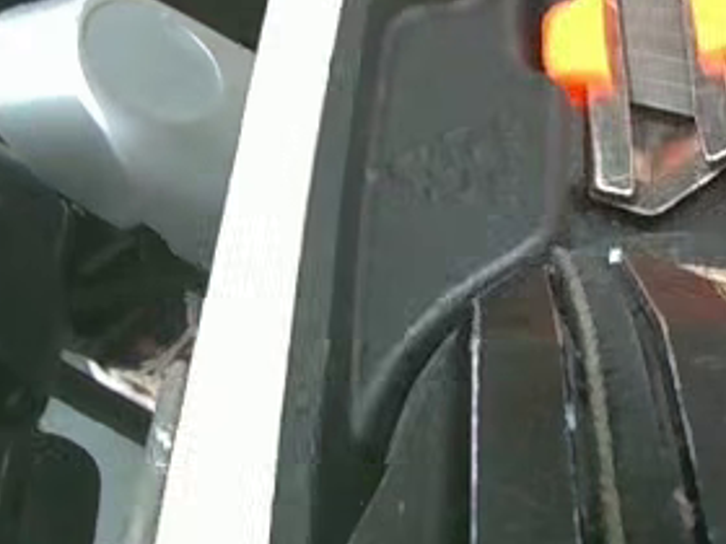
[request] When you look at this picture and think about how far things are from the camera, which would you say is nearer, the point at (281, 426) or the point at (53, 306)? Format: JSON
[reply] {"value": "point at (281, 426)"}
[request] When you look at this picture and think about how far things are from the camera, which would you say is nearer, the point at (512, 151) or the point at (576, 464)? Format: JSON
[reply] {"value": "point at (576, 464)"}
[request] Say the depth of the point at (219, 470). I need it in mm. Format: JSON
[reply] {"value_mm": 112}
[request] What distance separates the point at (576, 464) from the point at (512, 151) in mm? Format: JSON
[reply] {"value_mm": 51}
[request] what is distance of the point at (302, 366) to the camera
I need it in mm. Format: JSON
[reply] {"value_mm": 99}
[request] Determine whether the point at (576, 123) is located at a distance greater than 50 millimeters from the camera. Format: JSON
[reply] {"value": true}
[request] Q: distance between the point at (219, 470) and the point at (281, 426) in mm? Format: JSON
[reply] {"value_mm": 18}
